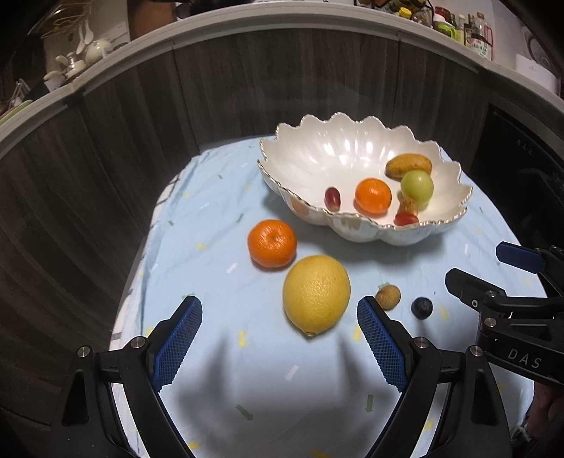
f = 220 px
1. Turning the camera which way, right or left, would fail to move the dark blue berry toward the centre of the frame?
left
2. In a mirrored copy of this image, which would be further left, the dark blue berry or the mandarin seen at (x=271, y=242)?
the dark blue berry
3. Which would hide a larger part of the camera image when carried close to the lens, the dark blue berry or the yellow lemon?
the yellow lemon
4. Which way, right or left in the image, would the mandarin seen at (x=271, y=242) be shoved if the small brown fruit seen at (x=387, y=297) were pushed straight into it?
left
